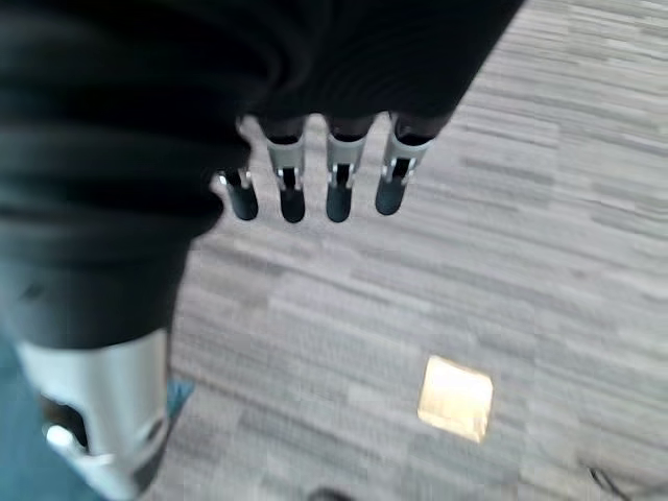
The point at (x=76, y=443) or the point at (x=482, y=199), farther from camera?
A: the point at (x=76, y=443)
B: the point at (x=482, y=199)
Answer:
B
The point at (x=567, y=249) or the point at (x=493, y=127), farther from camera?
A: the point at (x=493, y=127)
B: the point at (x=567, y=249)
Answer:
A
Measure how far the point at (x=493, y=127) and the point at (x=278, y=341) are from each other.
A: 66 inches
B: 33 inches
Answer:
B
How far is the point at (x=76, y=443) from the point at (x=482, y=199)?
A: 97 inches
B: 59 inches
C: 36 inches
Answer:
C
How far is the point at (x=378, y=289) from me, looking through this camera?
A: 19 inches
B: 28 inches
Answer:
B
